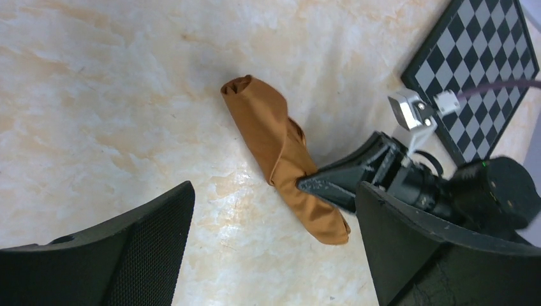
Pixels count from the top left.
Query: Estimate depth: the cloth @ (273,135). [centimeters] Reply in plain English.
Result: The depth is 28.9 centimeters.
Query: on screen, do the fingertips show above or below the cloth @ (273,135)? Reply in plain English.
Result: In the image, the fingertips are below the cloth @ (273,135).
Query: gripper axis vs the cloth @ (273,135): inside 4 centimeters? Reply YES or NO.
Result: NO.
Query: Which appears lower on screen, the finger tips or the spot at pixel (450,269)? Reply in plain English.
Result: The spot at pixel (450,269) is lower in the camera image.
